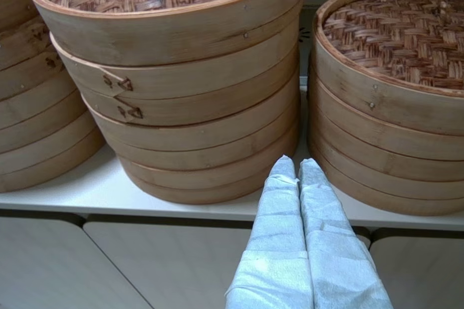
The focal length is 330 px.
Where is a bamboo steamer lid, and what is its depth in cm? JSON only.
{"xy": [137, 33], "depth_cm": 25.8}
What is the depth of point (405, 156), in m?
0.34
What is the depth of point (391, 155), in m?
0.34
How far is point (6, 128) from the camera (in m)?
0.40
